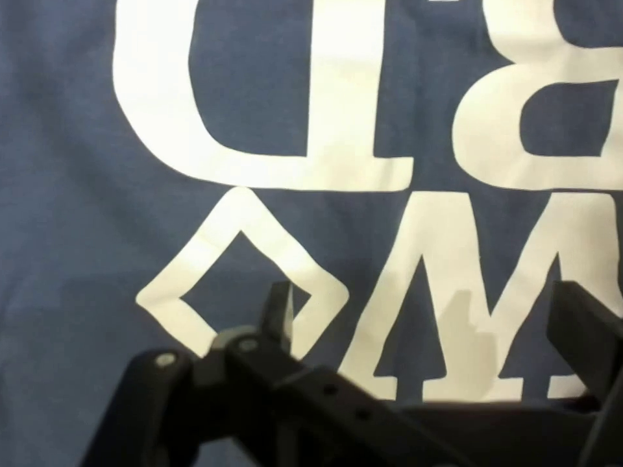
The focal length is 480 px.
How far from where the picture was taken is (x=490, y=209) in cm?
20.6

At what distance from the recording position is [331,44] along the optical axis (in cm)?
18.9

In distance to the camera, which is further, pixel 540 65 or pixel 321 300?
pixel 321 300

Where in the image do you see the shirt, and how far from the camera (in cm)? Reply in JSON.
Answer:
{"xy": [37, 227], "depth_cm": 21.4}

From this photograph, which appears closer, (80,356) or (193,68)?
(193,68)

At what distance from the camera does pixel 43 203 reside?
0.211 meters

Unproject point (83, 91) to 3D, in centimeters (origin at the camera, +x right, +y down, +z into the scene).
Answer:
(-9.3, -5.8, 19.8)

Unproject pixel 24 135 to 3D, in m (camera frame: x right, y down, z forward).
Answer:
(-0.120, -0.041, 0.203)

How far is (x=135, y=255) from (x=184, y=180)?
0.042 metres

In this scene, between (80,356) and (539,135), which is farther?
(80,356)

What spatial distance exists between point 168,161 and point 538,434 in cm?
17.0

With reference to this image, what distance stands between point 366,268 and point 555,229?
0.085 metres

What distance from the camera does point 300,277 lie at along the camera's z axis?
8.57 inches

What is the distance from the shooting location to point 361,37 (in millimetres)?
188

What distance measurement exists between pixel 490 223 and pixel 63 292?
0.643 ft

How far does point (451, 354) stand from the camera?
0.226 meters

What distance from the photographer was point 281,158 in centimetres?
20.3

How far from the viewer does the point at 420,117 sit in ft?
0.645
